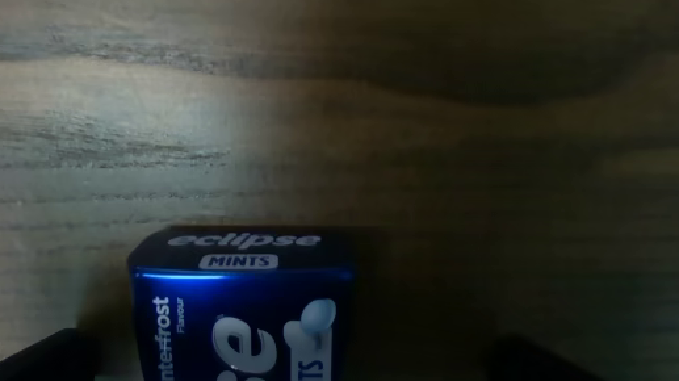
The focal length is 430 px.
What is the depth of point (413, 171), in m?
0.093
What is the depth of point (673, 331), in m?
0.104
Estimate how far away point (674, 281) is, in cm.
10.1
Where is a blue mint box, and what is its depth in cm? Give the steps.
Position in the image: (246, 335)
Edges: (135, 330), (347, 330)
Apparent size = 347 - 135 = 212 px
True size: about 3.7 cm
Depth = focal length * true size / apparent size = 430 * 3.7 / 212 = 7.5 cm
